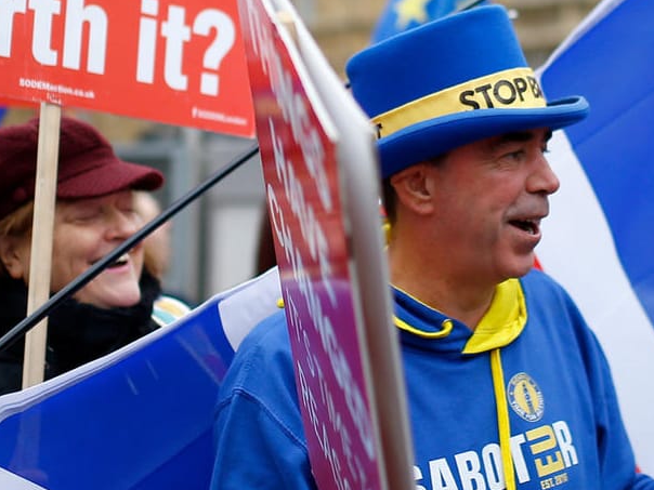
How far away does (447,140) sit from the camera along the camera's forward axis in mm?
1937

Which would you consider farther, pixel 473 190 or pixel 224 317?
pixel 224 317

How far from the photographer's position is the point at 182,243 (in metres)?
9.72

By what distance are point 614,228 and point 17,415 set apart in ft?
4.19

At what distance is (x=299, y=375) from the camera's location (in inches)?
69.5

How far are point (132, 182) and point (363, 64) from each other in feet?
2.84

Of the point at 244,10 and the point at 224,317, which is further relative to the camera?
the point at 224,317

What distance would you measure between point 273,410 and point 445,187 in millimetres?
401

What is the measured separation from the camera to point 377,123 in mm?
2039

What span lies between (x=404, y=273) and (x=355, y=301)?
809 millimetres

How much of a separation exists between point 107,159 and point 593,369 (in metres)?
1.13

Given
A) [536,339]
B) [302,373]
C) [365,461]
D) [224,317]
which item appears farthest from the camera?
[224,317]

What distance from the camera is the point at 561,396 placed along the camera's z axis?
6.63ft

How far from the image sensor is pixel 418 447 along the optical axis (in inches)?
73.2

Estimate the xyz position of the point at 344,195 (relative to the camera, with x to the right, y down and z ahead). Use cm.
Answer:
(2, -4, 117)

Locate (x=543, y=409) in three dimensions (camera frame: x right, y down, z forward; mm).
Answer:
(305, 233, 1984)

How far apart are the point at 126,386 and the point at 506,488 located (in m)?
0.77

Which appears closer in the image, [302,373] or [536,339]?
[302,373]

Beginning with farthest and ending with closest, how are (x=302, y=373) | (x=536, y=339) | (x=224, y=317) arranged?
(x=224, y=317)
(x=536, y=339)
(x=302, y=373)

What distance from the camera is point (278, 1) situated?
1.55 metres

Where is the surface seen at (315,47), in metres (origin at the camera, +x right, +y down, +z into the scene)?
(-0.01, -0.19, 1.35)

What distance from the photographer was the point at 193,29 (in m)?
2.95

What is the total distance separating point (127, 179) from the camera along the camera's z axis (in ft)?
9.13
